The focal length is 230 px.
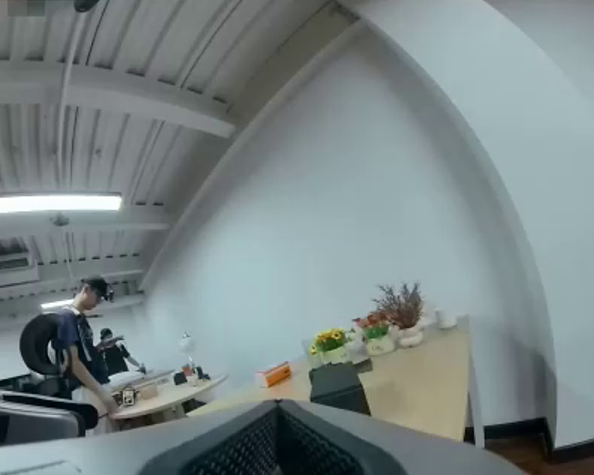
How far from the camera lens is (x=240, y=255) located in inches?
82.92

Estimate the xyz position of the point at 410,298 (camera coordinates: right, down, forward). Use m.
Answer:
(0.462, 0.232, 0.846)

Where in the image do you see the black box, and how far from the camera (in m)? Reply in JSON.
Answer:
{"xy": [339, 387], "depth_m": 0.430}

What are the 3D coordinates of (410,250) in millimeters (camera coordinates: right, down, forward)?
(615, 55, 1181)

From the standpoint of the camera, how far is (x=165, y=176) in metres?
2.548

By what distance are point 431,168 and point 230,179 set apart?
1751mm

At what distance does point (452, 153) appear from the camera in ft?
3.484

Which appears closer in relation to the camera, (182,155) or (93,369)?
(93,369)

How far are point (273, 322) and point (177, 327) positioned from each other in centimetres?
229.3

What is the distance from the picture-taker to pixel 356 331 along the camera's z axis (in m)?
1.029

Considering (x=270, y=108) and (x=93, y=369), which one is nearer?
(x=93, y=369)

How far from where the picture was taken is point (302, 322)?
1640 mm

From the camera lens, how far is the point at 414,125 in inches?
46.72

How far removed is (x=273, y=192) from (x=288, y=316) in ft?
3.312

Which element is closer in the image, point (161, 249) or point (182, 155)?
point (182, 155)

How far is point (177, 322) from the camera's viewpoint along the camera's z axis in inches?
124.13

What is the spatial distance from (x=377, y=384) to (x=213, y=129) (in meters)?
2.195

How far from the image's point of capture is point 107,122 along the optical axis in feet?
5.302
